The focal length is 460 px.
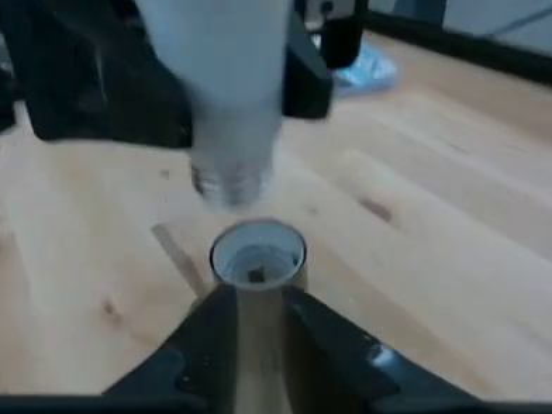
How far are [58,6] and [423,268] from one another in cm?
23.3

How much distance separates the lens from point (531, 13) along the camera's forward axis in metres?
2.27

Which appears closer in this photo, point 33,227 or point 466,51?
point 33,227

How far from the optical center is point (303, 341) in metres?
0.08

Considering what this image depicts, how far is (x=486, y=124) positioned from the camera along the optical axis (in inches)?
15.44

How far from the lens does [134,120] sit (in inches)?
4.34

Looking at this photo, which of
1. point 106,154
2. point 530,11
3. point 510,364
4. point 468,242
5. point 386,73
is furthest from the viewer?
point 530,11

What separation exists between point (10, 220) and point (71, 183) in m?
0.06

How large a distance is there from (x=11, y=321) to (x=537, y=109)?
42.7 cm

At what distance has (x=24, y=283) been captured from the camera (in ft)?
0.94

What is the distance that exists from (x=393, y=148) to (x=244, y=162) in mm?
278

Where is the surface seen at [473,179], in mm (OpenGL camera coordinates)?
(136, 19, -339)

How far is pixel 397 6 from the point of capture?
102.4 centimetres

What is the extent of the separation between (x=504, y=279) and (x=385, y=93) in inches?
9.13

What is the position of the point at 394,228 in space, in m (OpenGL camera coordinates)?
(0.075, -0.014, -0.306)

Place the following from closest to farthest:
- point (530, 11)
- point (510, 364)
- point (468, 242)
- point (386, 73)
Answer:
1. point (510, 364)
2. point (468, 242)
3. point (386, 73)
4. point (530, 11)

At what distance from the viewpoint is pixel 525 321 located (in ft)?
0.81

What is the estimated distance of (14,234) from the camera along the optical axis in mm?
326

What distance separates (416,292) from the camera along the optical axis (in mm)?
265

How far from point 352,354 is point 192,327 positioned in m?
0.03

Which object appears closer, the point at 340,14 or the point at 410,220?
the point at 340,14

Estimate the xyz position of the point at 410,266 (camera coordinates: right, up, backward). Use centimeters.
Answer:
(7.7, -3.5, -27.9)

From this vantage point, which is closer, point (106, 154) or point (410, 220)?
point (410, 220)
